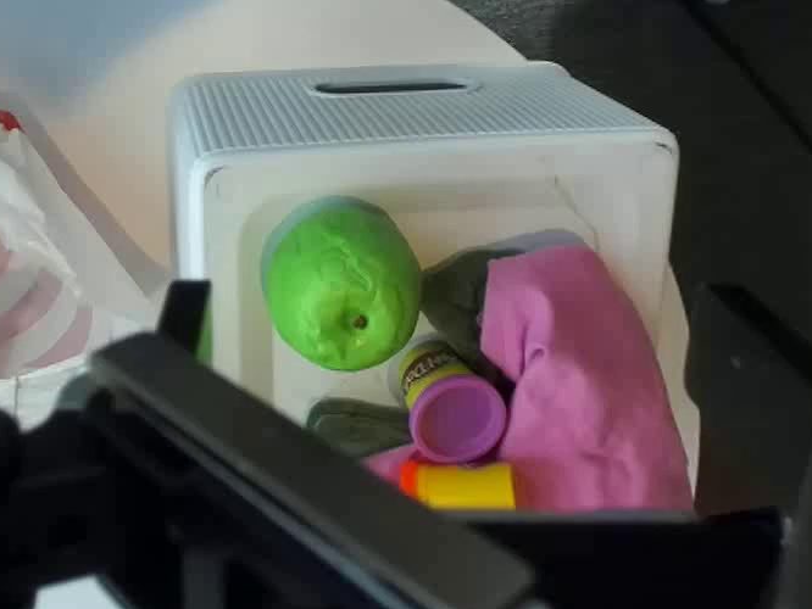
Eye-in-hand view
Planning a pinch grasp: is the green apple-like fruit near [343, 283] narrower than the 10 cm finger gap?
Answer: yes
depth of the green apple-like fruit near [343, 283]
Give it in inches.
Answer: 16.4
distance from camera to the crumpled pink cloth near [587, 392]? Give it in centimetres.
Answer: 44.3
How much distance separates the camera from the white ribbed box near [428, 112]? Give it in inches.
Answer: 19.8
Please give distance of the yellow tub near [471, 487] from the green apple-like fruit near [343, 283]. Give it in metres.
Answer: 0.133
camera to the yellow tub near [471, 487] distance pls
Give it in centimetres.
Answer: 45.5
